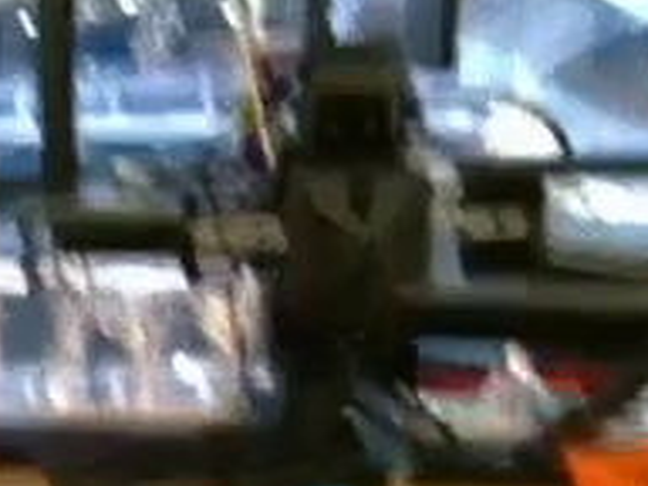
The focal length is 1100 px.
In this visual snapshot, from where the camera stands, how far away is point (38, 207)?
1.28 metres

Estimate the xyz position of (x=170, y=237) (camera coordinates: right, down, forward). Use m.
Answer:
(-0.173, -0.006, 1.236)

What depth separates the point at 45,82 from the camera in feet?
4.33

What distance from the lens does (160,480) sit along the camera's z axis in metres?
0.78

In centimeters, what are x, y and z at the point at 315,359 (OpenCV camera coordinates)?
(-0.8, 7.9, 76.0)

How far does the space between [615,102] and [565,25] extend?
0.14 m

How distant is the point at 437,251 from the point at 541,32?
1.28m

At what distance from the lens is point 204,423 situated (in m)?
0.82

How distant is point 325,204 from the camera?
597 millimetres

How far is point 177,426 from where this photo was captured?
817 mm

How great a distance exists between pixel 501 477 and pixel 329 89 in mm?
320

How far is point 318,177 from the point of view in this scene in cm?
61.4

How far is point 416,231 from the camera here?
0.58 meters

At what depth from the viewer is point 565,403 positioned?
830 millimetres

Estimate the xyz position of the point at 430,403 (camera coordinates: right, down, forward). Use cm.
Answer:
(7.7, 12.3, 86.4)
